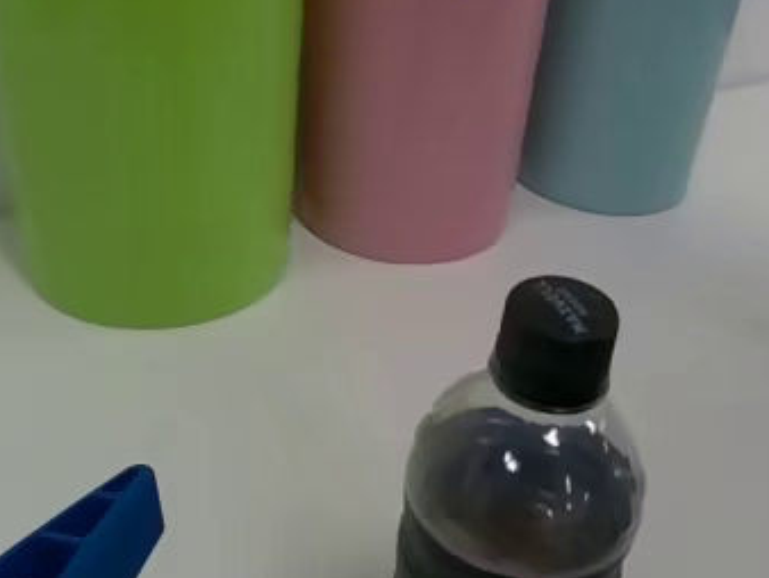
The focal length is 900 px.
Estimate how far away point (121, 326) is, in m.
0.48
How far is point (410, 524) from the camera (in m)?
0.25
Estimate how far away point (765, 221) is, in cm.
70.9
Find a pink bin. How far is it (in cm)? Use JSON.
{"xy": [424, 60], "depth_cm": 51.0}
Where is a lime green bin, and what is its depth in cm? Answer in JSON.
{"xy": [137, 78], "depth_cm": 41.5}
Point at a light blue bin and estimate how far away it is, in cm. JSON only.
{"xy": [635, 42], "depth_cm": 60.9}
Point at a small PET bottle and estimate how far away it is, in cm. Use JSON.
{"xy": [513, 563], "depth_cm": 23.0}
